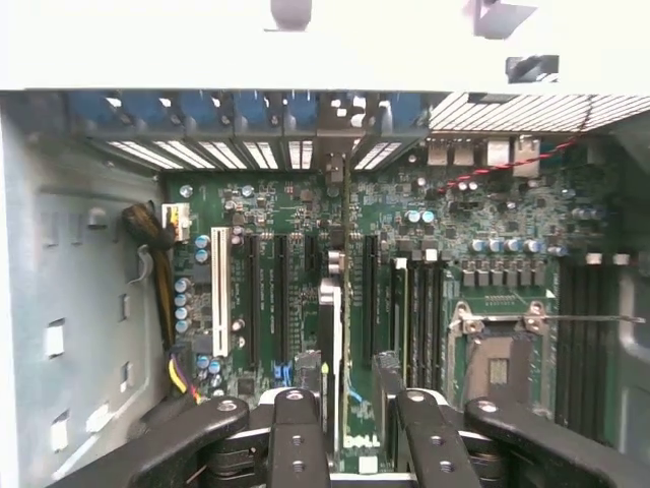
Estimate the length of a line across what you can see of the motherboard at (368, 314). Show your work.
True size: about 28.7 cm
Opposite edges: (175, 330), (579, 298)
Size in pixels = sqrt((579 - 175)^2 + (330 - 298)^2) = 405 px
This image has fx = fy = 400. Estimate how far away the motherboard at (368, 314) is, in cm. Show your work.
Depth = focal length * true size / size in pixels = 400 * 28.7 / 405 = 28.3 cm
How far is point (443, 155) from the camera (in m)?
0.265
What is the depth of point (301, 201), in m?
0.277
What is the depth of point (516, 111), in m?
0.196
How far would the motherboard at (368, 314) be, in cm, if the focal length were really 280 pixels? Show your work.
Depth = focal length * true size / size in pixels = 280 * 28.7 / 405 = 19.8 cm
